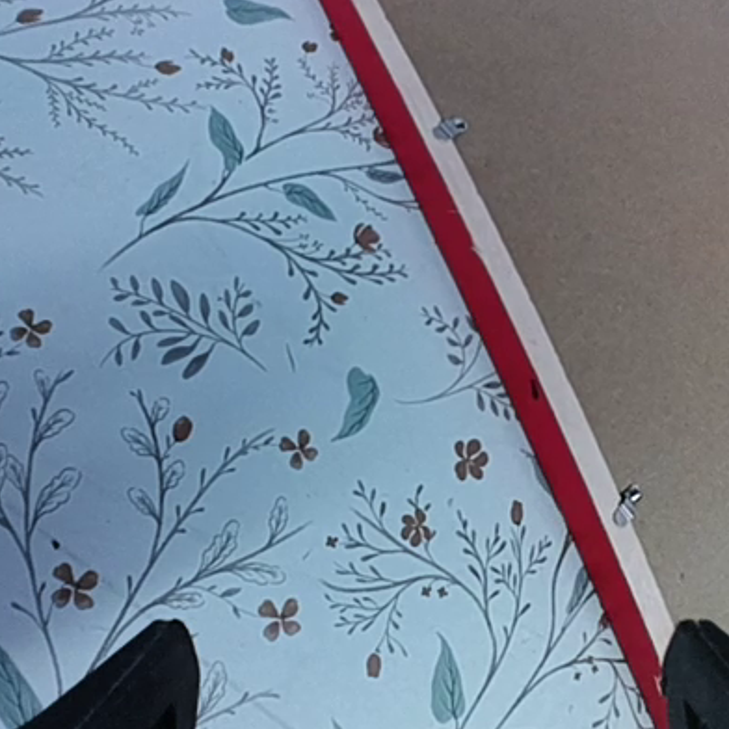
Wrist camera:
How much approach distance remains between the fingertips and the small metal clip @ [449, 127]?
(A) 0.10 m
(B) 0.21 m
B
Give the vertical distance between the gripper's pointing direction and the small metal clip @ [449, 127] in the hand-mounted camera view.
(A) down by 0.06 m
(B) up by 0.06 m
B
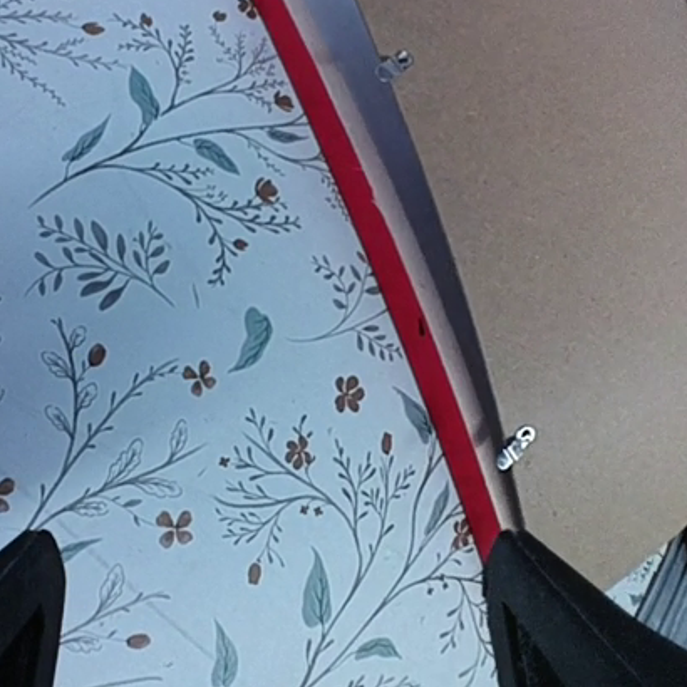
How much approach distance remains between the fingertips and the small metal clip @ [518, 444]?
(A) 0.11 m
(B) 0.06 m
A
